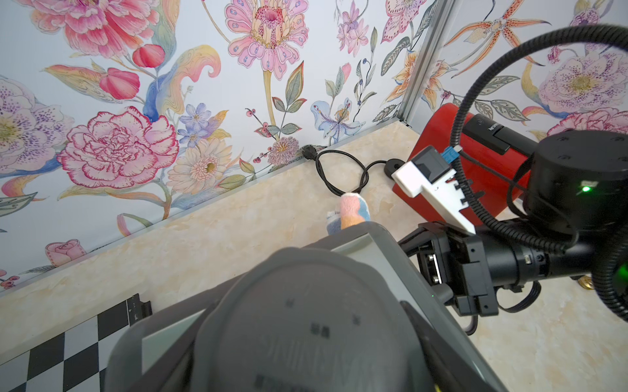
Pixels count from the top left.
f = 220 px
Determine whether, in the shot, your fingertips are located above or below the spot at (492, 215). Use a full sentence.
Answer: The fingertips appear below the spot at (492, 215) in the shot.
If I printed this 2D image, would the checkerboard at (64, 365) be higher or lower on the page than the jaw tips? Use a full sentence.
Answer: The checkerboard at (64, 365) is lower in the 2D image.
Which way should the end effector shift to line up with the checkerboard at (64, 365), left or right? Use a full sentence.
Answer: The side of the gripper that the checkerboard at (64, 365) is on is the left.
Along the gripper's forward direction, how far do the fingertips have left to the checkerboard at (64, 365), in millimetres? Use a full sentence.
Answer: The forward offset of the checkerboard at (64, 365) from the gripper's fingertips along the tool axis is 90mm.
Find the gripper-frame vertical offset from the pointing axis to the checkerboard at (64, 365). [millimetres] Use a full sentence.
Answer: Aligning the fingers with the checkerboard at (64, 365), as seen in the wrist camera, takes a vertical move of 218mm down.
